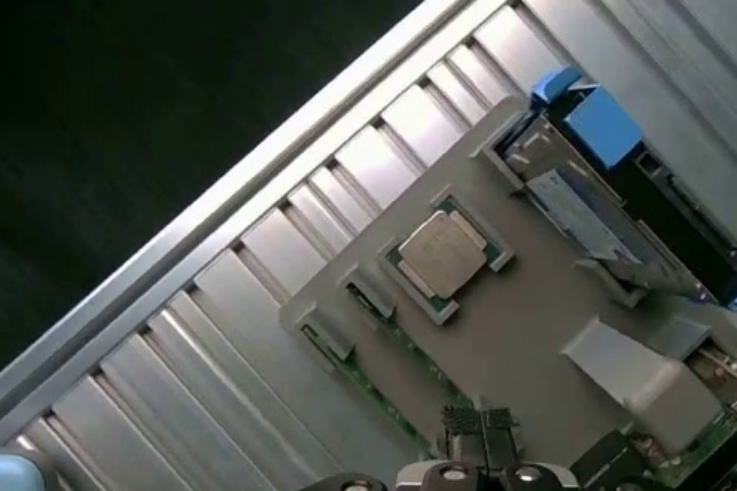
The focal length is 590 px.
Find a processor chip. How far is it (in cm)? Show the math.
Pixel: (442, 253)
Edges: (413, 283), (471, 225)
Apparent size = √((471 - 413)² + (283 - 225)²) = 82 px
Actual size ≈ 5.0 cm
Distance = focal length × actual size / apparent size = 590 × 5.0 / 82 = 36.0 cm
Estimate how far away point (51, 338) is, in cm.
36.7
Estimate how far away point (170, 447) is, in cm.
37.0
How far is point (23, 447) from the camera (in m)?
0.36
